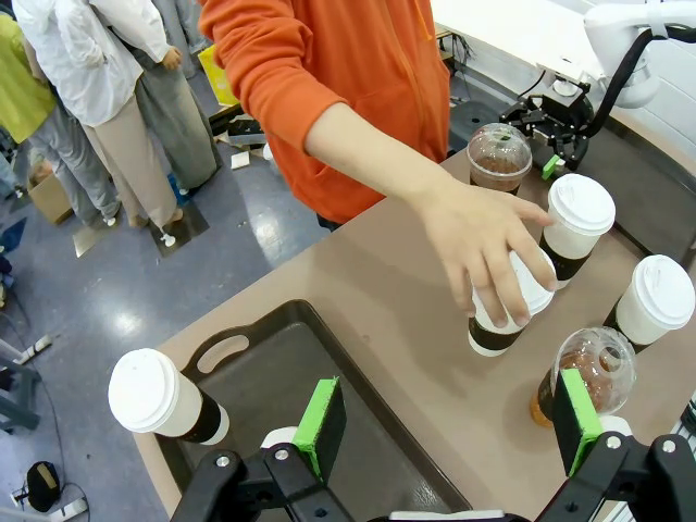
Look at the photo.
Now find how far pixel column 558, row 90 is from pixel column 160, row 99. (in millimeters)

1703 millimeters.

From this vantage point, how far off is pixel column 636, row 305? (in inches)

13.4 inches.

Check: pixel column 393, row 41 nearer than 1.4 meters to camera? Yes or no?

Yes.

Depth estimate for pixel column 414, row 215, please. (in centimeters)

64.0 centimeters.

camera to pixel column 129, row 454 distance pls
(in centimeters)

130.2 centimeters.

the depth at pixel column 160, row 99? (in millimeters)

1594 millimeters.

